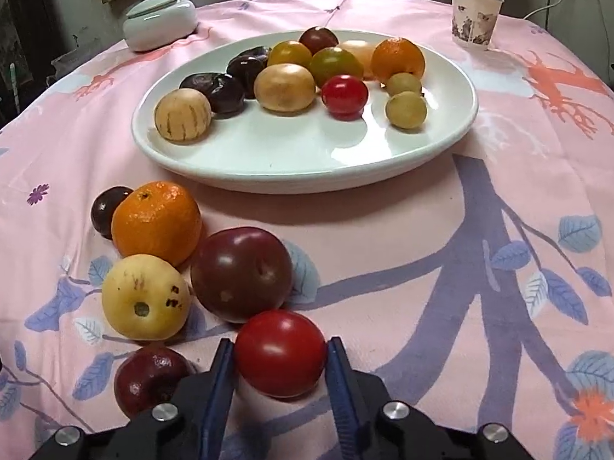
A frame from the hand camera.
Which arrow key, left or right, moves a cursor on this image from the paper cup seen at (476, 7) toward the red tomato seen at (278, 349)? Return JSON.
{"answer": "left"}
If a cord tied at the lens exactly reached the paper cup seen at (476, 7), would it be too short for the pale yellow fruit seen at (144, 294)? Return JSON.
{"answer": "no"}
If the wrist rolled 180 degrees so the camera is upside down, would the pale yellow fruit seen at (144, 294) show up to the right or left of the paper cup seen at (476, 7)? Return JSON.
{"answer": "right"}
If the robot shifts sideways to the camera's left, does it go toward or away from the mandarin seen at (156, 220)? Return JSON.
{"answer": "toward"}
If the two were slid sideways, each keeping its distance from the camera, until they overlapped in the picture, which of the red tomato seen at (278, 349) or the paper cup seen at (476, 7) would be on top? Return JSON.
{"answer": "the red tomato"}
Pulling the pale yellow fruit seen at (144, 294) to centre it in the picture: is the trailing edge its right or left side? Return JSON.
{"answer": "left"}
